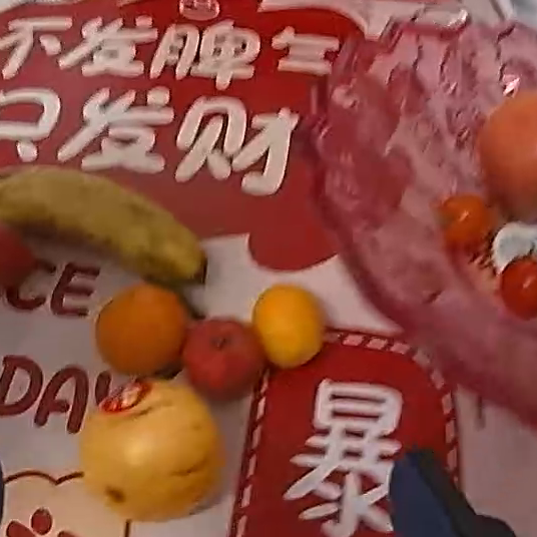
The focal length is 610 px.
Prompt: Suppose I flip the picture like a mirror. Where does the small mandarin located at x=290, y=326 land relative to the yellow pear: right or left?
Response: left

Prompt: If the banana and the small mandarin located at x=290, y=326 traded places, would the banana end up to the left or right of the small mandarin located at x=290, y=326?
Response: right

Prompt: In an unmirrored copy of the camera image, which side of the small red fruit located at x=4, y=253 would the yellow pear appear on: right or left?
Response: right

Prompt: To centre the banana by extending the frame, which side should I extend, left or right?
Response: left

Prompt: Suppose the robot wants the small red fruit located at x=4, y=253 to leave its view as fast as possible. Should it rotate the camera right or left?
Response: right

